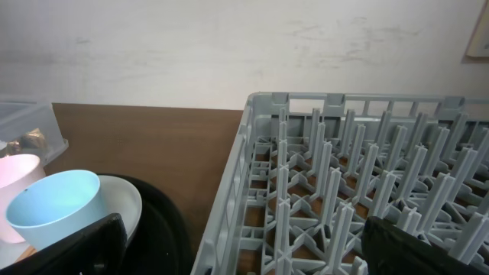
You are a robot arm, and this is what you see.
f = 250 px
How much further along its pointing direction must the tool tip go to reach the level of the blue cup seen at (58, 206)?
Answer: 13.8 cm from the fingertips.
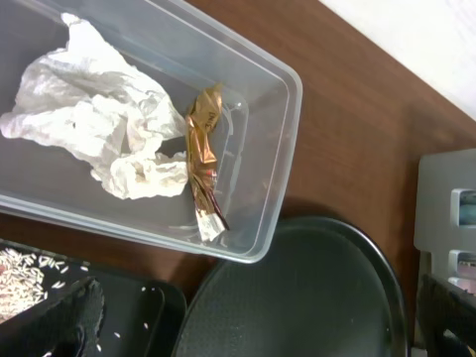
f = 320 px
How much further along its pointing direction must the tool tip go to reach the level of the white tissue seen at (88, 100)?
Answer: 19.4 cm from the fingertips.
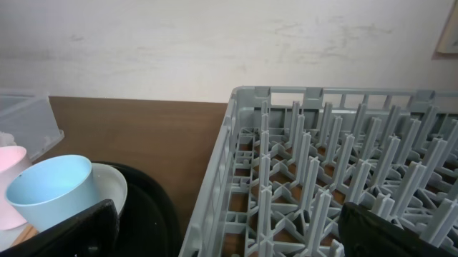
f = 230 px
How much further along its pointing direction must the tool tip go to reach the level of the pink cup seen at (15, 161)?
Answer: 16.8 cm from the fingertips.
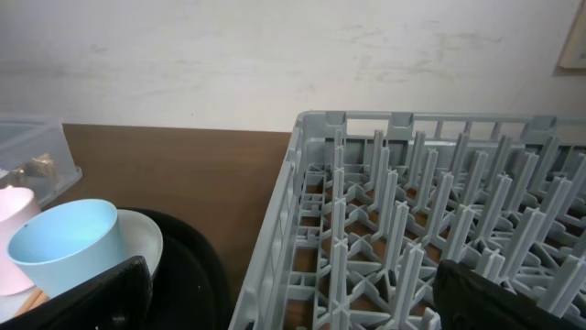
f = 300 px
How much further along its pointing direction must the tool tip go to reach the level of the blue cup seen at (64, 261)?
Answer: 8.9 cm from the fingertips.
